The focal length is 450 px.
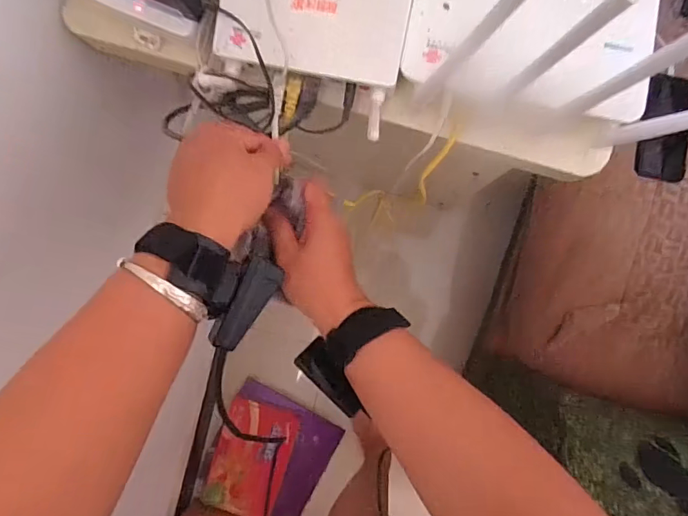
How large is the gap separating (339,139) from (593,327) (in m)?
0.47

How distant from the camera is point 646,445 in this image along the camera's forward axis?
54.2 centimetres

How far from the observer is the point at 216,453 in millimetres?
1099

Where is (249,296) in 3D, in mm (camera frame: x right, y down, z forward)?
(-66, 27, 327)

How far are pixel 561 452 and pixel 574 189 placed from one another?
1.265 feet

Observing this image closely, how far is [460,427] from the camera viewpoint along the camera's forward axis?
289 mm

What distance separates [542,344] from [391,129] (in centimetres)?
40.0

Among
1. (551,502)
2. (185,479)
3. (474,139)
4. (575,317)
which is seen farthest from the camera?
(185,479)

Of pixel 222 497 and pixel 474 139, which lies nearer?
pixel 474 139

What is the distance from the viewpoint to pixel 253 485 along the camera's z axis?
1093 mm

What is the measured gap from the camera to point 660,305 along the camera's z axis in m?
0.69

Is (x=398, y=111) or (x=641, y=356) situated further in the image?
(x=641, y=356)

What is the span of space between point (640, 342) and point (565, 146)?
47.7 centimetres

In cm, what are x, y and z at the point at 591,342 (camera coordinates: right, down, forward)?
(36.7, 12.4, 64.7)

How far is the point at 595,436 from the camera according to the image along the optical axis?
537mm

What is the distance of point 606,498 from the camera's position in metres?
0.50

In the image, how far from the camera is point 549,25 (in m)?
0.39

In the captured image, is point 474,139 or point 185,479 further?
point 185,479

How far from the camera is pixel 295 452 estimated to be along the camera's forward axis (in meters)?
1.09

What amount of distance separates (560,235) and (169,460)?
873mm

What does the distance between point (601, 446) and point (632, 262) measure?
308mm

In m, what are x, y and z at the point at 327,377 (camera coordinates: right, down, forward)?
(-0.012, 0.097, 0.368)

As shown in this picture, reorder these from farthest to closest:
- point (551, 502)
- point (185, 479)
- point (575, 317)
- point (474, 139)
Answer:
point (185, 479) → point (575, 317) → point (474, 139) → point (551, 502)
